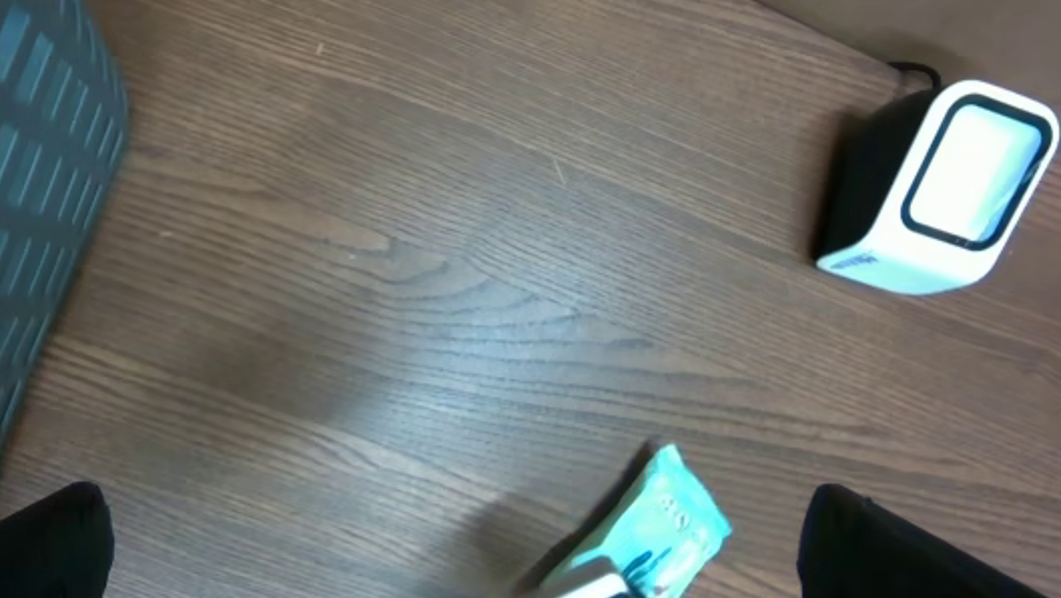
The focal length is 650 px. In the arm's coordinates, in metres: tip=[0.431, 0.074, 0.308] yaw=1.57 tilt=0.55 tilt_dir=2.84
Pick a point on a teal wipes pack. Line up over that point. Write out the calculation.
Teal wipes pack: pixel (664, 530)
Going straight down, the gripper lands at: (352, 379)
Error right in the image ≈ 0.188 m
Error up in the image ≈ -0.090 m
Image right, in the arm's axes = (cos(yaw), sin(yaw)) = (cos(1.57), sin(1.57)) = (0.001, 1.000)
Image up, in the arm's axes = (-sin(yaw), cos(yaw)) = (-1.000, 0.001)
Move = error right × image right + error up × image up = 0.188 × (0.001, 1.000) + (-0.090) × (-1.000, 0.001) = (0.090, 0.188) m
New position = tip + move = (0.431, 0.074) + (0.090, 0.188) = (0.521, 0.262) m
Length of the move = √(0.090² + 0.188²) = 0.208 m
Lined up before the move (within 0.02 m)? 0.208 ≥ 0.02, so no
